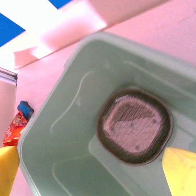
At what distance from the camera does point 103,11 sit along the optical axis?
0.425 metres

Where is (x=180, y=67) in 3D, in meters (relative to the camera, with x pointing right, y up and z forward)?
(0.084, 0.030, 0.167)

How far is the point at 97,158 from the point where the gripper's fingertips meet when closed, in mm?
325

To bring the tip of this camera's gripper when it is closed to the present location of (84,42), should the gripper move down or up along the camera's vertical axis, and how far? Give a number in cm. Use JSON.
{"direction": "up", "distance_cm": 12.0}

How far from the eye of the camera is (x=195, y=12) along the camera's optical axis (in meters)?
0.364

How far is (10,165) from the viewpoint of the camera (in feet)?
0.273

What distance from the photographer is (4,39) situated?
1.596 ft

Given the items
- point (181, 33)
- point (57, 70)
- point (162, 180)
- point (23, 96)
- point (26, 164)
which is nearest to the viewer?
point (26, 164)

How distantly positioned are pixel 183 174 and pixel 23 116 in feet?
1.743

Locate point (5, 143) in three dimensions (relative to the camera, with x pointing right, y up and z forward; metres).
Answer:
(-0.282, -0.139, 0.469)

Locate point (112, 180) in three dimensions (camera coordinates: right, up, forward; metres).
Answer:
(0.033, -0.183, 0.354)

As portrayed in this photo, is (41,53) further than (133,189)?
Yes

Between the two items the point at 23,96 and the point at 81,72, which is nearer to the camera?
the point at 81,72

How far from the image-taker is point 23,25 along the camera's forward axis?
17.29 inches

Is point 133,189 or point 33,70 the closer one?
point 133,189

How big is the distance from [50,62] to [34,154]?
0.373 m

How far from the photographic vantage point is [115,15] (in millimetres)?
443

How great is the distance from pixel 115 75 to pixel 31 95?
14.83 inches

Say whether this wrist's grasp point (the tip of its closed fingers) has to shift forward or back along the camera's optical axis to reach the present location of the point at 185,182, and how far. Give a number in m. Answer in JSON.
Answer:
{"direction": "back", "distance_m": 0.018}

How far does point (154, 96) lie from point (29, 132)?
24.5 centimetres

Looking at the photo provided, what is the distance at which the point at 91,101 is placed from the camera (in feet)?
1.099

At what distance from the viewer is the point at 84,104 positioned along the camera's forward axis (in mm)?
325

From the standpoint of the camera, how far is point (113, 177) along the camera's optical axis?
0.368 m

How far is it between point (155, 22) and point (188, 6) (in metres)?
0.073

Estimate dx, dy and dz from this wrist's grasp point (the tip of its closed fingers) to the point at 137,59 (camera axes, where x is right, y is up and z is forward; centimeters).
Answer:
(5.5, 8.3, 11.5)

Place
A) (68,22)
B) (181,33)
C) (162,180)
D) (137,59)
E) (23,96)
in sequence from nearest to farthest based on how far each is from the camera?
(137,59)
(162,180)
(181,33)
(68,22)
(23,96)

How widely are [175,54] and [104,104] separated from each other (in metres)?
0.195
